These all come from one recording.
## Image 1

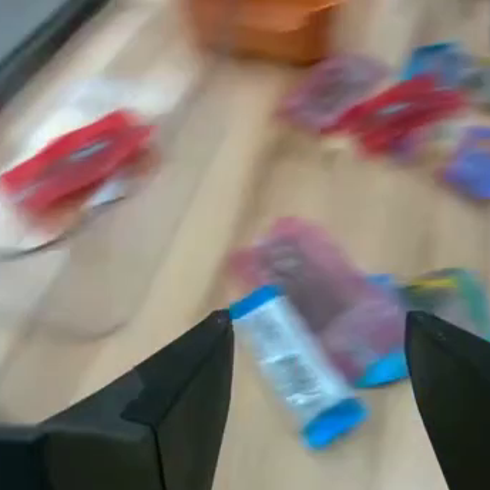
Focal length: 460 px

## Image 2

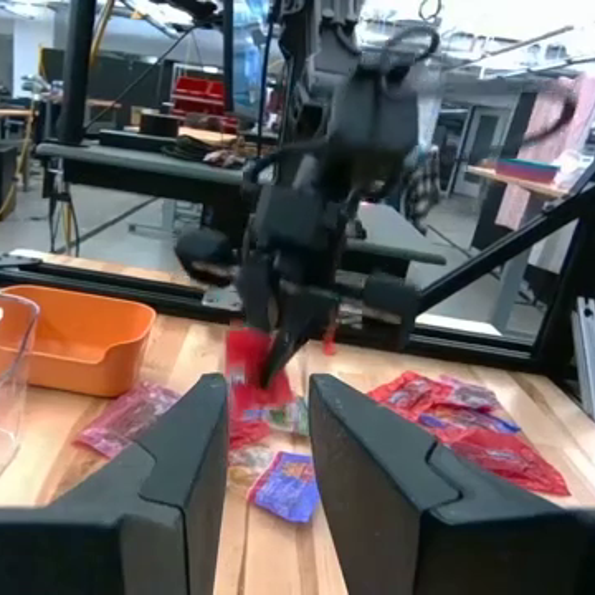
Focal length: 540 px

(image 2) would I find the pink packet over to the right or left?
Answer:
left
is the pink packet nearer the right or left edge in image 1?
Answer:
right
